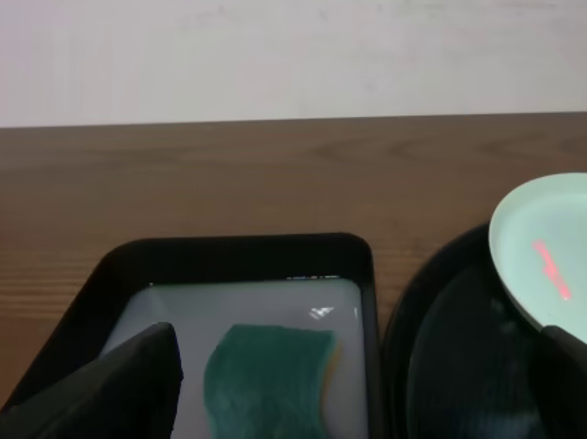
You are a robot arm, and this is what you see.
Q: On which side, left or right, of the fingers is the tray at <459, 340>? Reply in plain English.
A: To reach the tray at <459, 340>, the hand has to go right.
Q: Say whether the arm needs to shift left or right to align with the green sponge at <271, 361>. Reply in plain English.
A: To bring the tool in line with the green sponge at <271, 361>, nudge it left.
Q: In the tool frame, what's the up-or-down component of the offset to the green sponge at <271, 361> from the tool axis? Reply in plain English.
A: To bring the jaws onto the green sponge at <271, 361> vertically in the wrist view, the gripper should travel 4.7 in down.
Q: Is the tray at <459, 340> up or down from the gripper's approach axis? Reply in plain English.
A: In the gripper's own frame, pointing straight at the tray at <459, 340> requires the gripper to move down.
